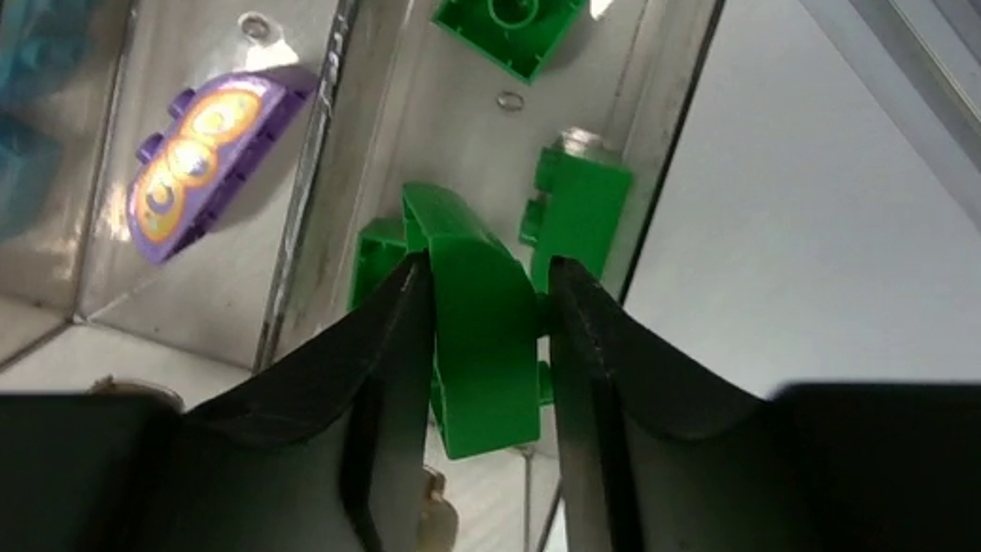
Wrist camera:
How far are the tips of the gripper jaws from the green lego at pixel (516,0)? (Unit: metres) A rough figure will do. 0.09 m.
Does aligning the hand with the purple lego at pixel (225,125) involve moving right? No.
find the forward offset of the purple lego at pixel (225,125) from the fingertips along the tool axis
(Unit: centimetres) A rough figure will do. 5 cm.
